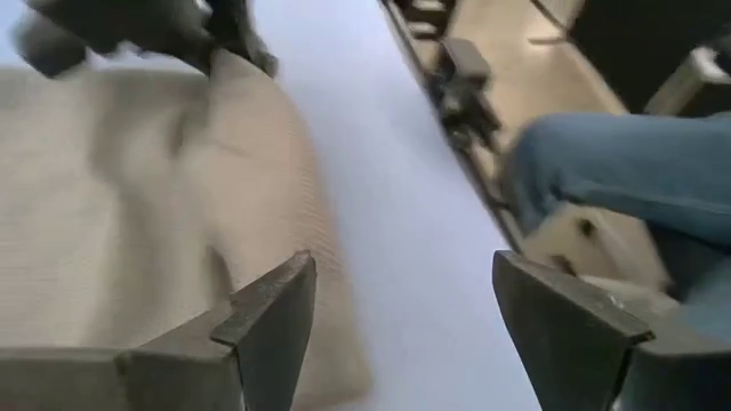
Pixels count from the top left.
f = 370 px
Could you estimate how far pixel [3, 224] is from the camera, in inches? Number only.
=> 7.3
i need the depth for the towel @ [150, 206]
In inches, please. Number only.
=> 8.1
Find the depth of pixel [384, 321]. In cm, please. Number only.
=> 19.0
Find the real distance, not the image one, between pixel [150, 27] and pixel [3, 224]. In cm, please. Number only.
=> 12.5
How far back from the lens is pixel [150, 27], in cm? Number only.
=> 19.5
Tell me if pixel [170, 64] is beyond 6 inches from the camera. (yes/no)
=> yes
